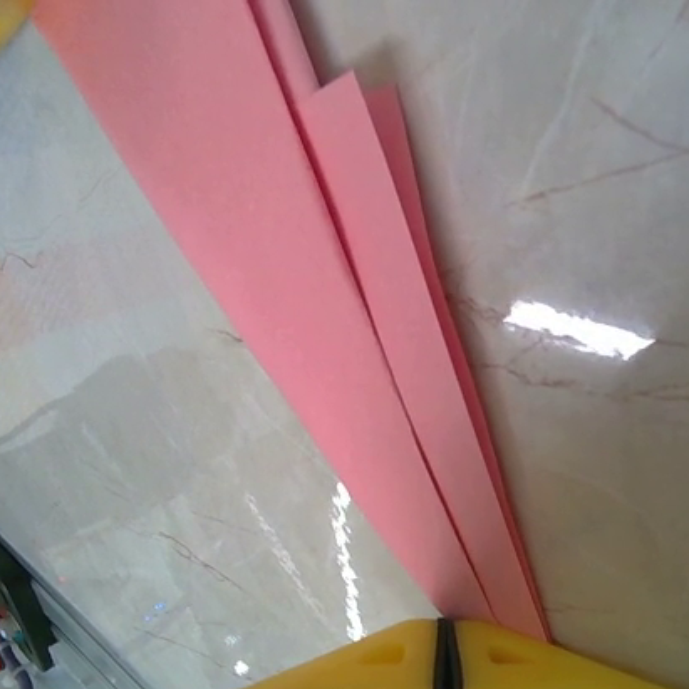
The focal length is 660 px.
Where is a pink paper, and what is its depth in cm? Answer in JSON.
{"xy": [341, 134], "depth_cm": 6.6}
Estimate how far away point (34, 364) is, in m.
0.165
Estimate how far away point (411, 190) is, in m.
0.065
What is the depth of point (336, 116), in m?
0.066
